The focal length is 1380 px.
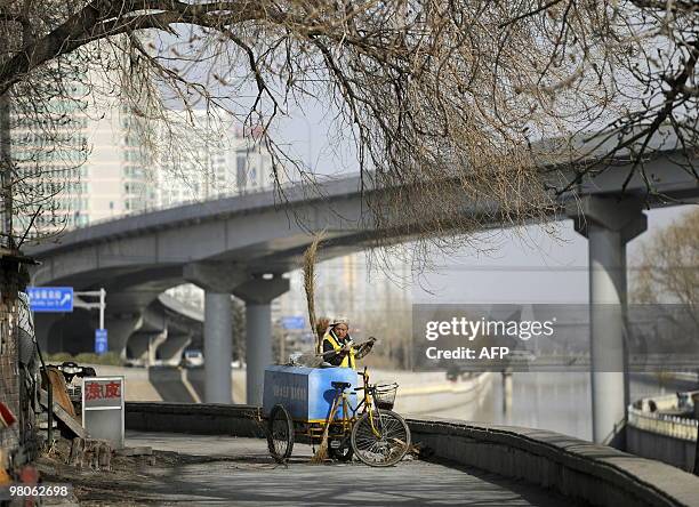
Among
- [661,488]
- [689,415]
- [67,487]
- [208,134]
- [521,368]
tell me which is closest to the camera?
[661,488]

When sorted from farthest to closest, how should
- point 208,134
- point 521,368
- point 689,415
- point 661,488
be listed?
point 689,415
point 521,368
point 208,134
point 661,488

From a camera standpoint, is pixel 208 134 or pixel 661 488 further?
pixel 208 134

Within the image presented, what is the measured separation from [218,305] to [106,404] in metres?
51.4

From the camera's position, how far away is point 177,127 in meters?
15.4

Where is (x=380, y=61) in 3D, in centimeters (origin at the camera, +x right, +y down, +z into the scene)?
(29, -176, 1269)

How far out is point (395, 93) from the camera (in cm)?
1332

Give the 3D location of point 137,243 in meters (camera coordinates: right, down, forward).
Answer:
(-10.45, -0.48, 68.25)

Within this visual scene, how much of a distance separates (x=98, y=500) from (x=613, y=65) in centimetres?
615

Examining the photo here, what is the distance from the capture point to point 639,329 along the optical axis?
4788cm

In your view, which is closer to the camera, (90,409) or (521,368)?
(90,409)

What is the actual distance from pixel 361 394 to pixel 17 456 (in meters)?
7.28

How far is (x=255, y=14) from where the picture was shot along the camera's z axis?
39.1ft

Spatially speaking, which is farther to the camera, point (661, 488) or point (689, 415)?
point (689, 415)

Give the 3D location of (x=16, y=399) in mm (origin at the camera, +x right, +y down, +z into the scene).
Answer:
(-3460, 1513, 14383)

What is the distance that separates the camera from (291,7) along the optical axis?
11.7 meters

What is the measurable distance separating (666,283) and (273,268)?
20.4 m

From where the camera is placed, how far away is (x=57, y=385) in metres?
16.9

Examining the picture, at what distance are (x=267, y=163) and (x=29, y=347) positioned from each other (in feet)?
11.9

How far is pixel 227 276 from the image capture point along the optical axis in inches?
2625

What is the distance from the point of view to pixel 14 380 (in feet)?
47.2

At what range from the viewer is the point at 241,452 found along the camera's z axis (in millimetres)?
18484

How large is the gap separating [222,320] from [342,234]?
27727mm
